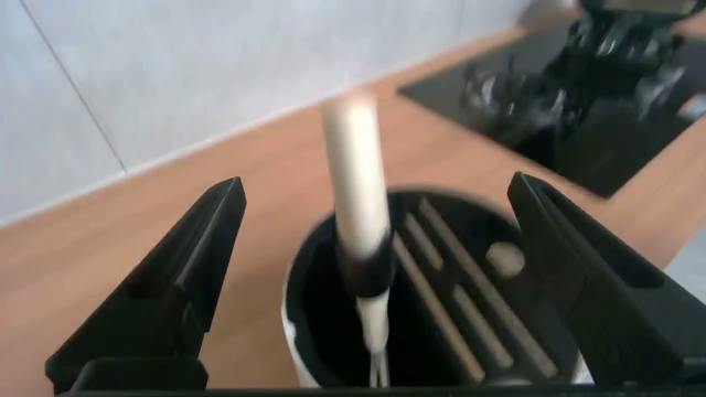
Camera-to-black cooktop at (574, 99) range? I need it in m. Roughly is fine. Number only. Answer: 0.72
Tell me the distance from the viewpoint to the point at (408, 49). I need it in m. Roughly is fine. Number only. Answer: 0.82
depth of the holder at (296, 320)
I need it in m. Roughly is fine. Number only. Answer: 0.16
What's the 3D distance the holder at (296, 320) to the black cooktop at (574, 99)? I need it in m. Roughly is fine. Number only. Answer: 0.78
Is the point at (64, 285) nearer to the camera than the point at (106, 64), or the other way round? Answer: point at (64, 285)
The point at (23, 279) vs the point at (339, 42): is the first one nearer the camera? Answer: Yes.
